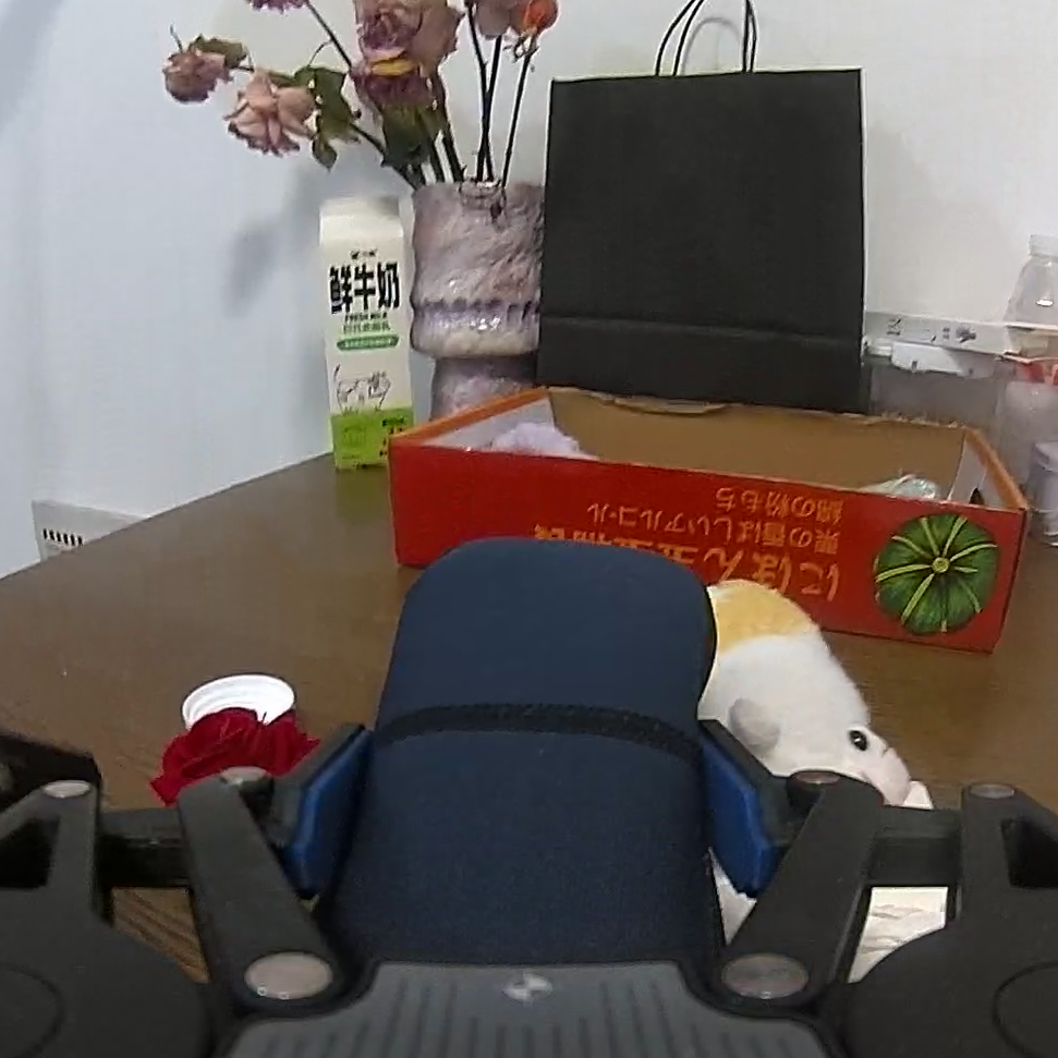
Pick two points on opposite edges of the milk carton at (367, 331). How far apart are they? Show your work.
Real size ≈ 7.0 cm
Endpoints: (324, 333), (409, 330)
Apparent size = √((409 − 324)² + (333 − 330)²) = 85 px
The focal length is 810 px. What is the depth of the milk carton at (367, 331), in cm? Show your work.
Depth = focal length × real size ÷ apparent size = 810 × 7.0 ÷ 85 = 66.7 cm
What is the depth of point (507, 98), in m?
0.678
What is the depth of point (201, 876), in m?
0.071
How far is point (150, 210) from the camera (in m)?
0.908
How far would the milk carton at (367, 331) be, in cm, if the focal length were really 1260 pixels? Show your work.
Depth = focal length × real size ÷ apparent size = 1260 × 7.0 ÷ 85 = 103.8 cm
